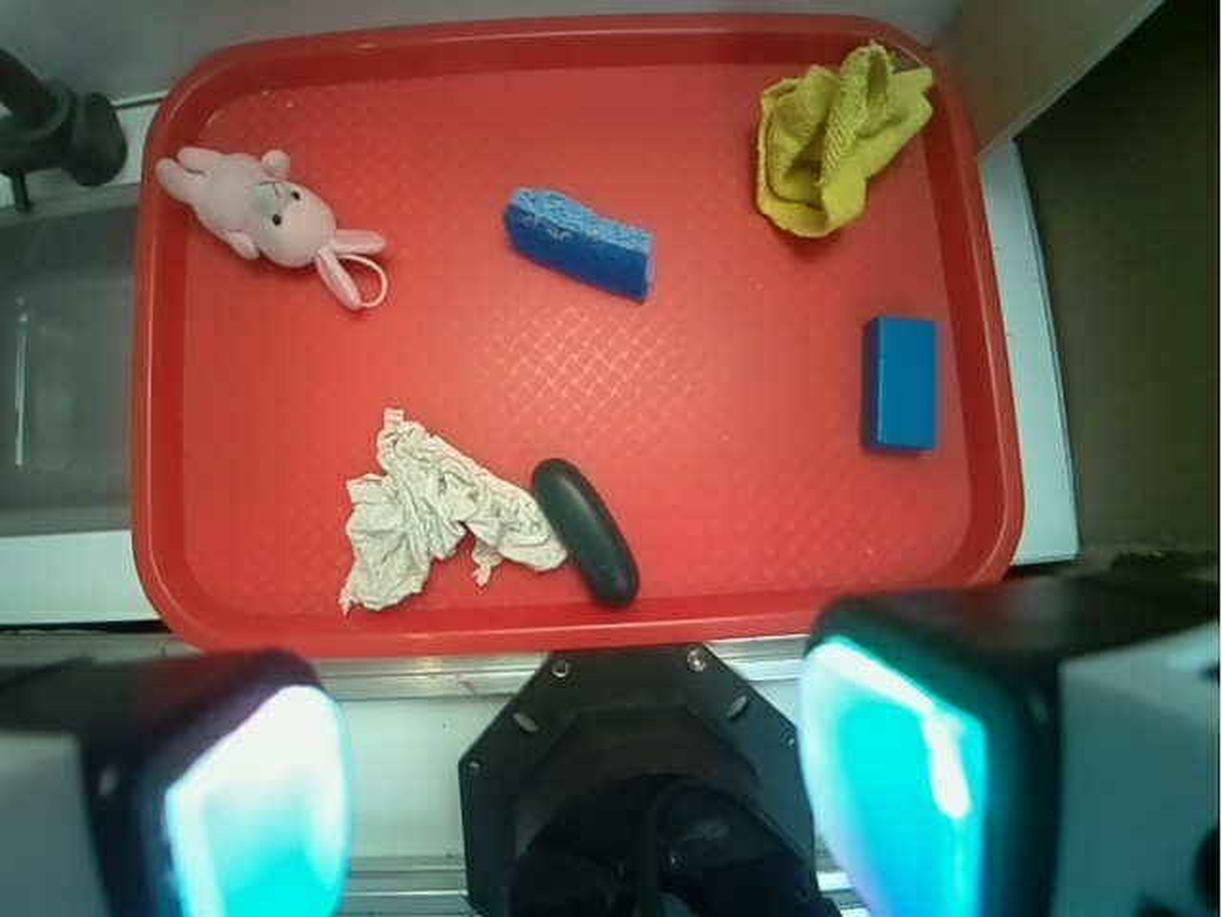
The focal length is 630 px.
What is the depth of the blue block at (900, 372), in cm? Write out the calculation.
Actual size ≈ 6.7 cm
Edges: (900, 318), (900, 449)
Size in the image = 449 - 318 = 131 px
Distance = focal length * actual size / size in the image = 630 * 6.7 / 131 = 32.2 cm
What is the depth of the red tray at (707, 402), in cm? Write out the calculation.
Actual size ≈ 42.7 cm
Edges: (138, 356), (996, 311)
Size in the image = sqrt((996 - 138)^2 + (356 - 311)^2) = 859 px
Distance = focal length * actual size / size in the image = 630 * 42.7 / 859 = 31.3 cm
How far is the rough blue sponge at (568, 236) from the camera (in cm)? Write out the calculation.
Actual size ≈ 7.6 cm
Edges: (507, 210), (651, 271)
Size in the image = sqrt((651 - 507)^2 + (271 - 210)^2) = 156 px
Distance = focal length * actual size / size in the image = 630 * 7.6 / 156 = 30.7 cm
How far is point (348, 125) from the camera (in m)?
0.32
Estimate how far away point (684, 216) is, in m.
0.32
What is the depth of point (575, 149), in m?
0.32
